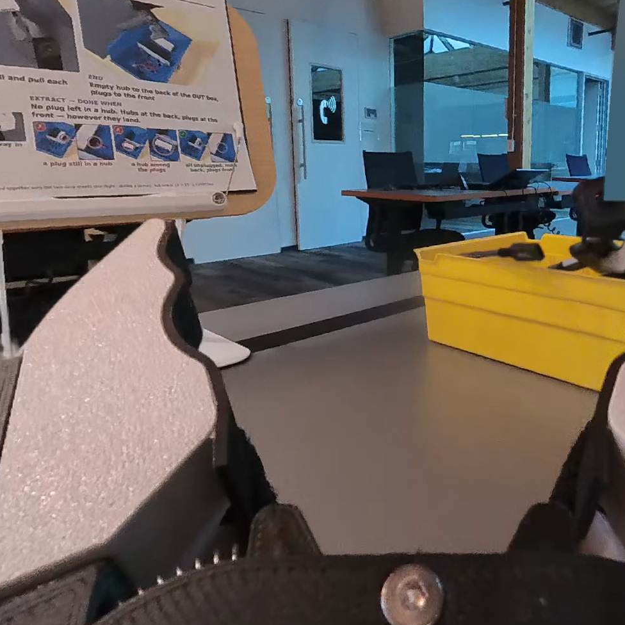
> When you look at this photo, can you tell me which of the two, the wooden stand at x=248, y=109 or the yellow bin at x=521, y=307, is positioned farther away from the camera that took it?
wooden stand
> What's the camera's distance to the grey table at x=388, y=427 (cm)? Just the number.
39.1
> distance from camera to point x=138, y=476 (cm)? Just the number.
7.3
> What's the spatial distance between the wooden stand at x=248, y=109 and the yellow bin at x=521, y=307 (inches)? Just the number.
13.9
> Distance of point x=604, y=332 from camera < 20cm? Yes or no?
No.
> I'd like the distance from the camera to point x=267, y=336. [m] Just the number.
0.618
